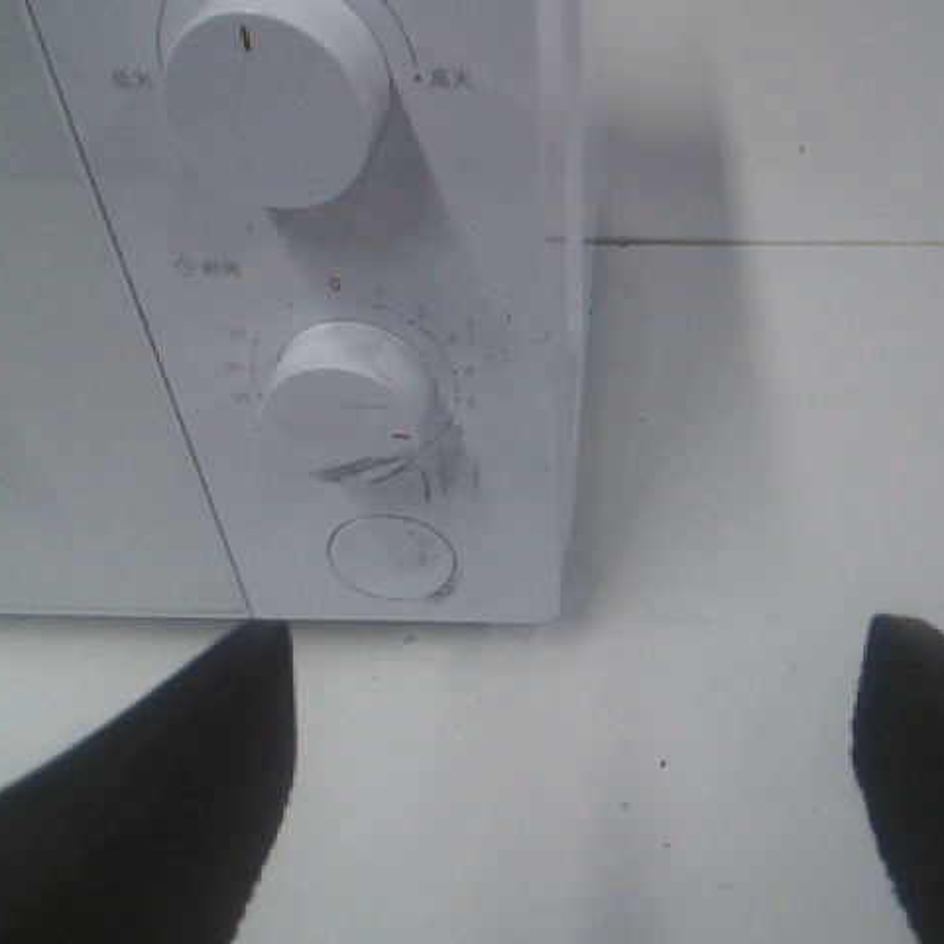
If a horizontal line swept down the image from its top edge, which would it touch first, the timer knob or the button at x=392, y=555? Answer: The timer knob.
After a quarter turn clockwise of the image, which of the button at x=392, y=555 or the timer knob lies closer to the right edge? Answer: The timer knob.
